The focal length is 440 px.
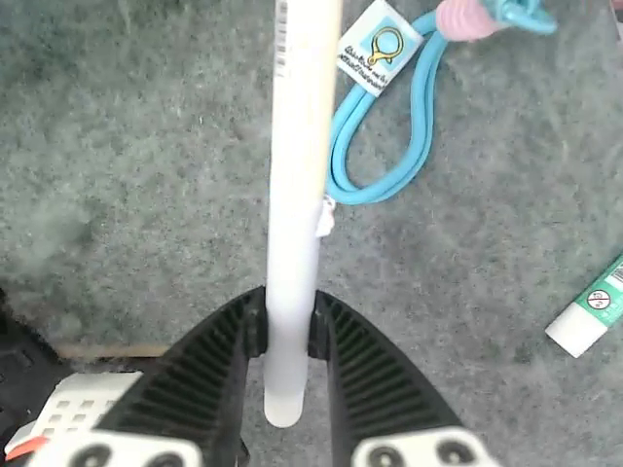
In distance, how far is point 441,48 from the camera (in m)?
0.190

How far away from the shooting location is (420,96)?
195 mm

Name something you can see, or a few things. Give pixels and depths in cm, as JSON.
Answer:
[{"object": "white pen", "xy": [297, 186], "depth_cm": 10.4}, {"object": "blue zipper strap", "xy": [421, 117], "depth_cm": 19.7}, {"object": "glue stick", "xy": [593, 311], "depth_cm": 22.2}]

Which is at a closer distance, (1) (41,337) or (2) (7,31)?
(2) (7,31)

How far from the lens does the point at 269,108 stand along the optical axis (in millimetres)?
194

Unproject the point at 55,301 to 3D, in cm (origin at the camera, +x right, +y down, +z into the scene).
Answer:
(-12.6, 3.2, 21.0)

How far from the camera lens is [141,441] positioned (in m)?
0.074

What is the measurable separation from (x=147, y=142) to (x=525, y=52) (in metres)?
0.173

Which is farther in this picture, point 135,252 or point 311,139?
point 135,252

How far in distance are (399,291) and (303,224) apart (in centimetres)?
12.8

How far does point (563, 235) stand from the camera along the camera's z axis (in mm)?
223

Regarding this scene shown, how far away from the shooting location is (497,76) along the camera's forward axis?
0.652ft

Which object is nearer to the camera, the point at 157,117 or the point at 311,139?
the point at 311,139

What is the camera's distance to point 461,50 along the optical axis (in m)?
0.194

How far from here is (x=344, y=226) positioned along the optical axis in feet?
0.695

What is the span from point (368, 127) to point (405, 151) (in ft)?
0.068

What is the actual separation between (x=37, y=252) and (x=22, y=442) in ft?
0.310

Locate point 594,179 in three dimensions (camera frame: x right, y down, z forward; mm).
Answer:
(135, -27, 217)
